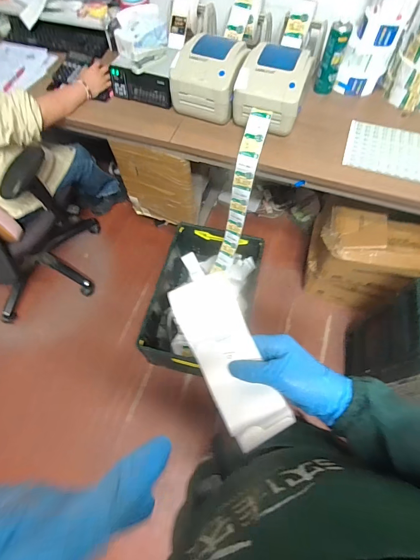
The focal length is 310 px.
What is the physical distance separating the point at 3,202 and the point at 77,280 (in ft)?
1.704

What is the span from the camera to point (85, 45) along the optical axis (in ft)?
3.865

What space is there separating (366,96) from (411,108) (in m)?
0.153

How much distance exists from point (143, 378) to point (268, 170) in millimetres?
1012

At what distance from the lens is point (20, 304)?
4.837ft

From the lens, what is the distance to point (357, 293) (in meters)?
1.356

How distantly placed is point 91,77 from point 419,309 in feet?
4.269

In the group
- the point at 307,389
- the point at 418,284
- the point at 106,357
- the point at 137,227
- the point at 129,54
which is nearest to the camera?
the point at 307,389

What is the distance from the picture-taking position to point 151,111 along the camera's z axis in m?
1.025

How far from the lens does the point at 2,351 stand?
143.6cm

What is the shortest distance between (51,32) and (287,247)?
1.369m

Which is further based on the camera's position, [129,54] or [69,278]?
[69,278]

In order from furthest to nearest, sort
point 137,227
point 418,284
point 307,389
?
point 137,227, point 418,284, point 307,389

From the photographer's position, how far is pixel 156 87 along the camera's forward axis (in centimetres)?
101.5

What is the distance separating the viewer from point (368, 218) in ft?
3.532

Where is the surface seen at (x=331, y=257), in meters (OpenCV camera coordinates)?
(0.467, -0.087, 1.173)

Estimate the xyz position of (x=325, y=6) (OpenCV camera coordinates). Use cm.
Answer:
(38.6, -91.3, 102.2)

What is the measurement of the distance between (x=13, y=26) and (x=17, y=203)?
804 millimetres

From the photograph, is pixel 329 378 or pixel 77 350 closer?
pixel 329 378

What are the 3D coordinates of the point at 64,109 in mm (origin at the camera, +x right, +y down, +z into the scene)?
(-483, -564, 1013)

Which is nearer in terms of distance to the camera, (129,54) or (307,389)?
(307,389)

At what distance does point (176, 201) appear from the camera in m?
1.222

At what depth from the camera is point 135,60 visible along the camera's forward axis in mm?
981
